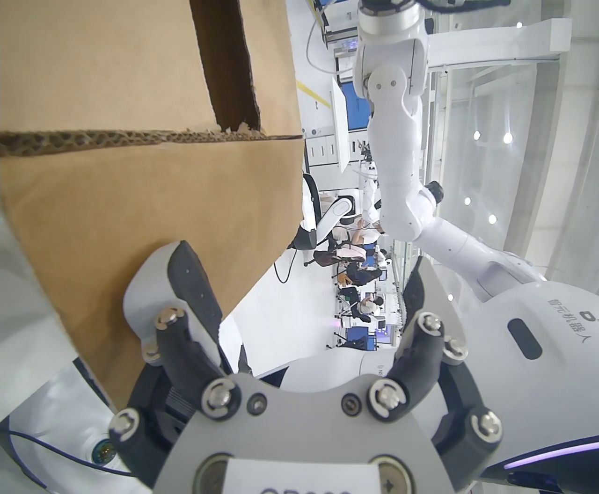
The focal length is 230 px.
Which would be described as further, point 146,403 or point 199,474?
point 146,403

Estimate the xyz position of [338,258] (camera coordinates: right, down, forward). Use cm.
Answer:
(44.8, 14.2, 297.6)

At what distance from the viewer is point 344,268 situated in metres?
4.762

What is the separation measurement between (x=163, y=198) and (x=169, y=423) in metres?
0.090

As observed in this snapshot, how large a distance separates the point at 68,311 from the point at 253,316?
192.1cm

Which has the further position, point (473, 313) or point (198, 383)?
point (473, 313)

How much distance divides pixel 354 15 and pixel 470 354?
581.2 centimetres

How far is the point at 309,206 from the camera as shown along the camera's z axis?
79.90 inches

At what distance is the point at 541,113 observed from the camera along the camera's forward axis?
3455 millimetres

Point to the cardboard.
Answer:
(139, 201)

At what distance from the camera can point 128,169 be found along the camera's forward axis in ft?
0.284

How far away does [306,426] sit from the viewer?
55 millimetres

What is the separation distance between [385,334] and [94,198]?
5.640 meters

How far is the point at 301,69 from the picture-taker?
3.054 m

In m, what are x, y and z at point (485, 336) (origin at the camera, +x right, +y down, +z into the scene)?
(0.272, 0.135, 0.324)

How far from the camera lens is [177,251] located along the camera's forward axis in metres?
0.098

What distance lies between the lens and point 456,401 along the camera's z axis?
0.068 meters

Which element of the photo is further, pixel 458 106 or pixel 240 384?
pixel 458 106
